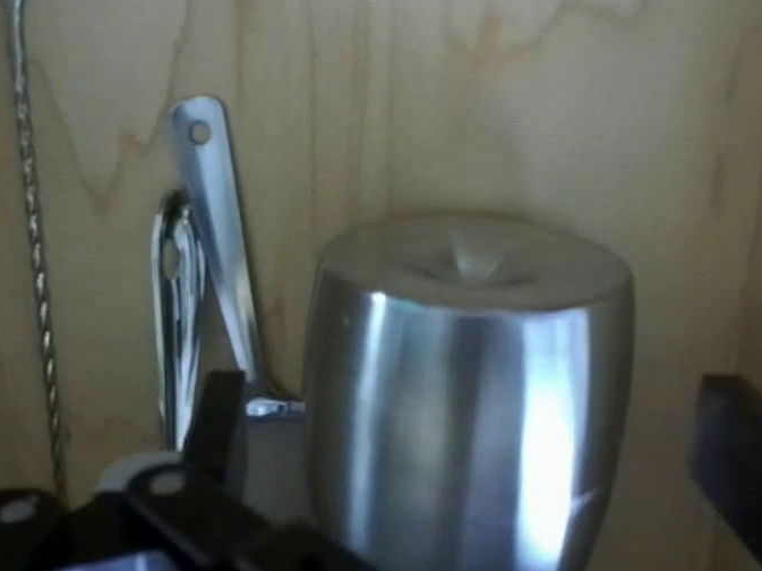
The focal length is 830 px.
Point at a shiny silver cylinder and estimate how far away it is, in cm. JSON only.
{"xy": [471, 316], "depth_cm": 18.8}
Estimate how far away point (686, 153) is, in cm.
23.7
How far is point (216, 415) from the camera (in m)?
0.136
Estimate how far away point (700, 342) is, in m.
0.256
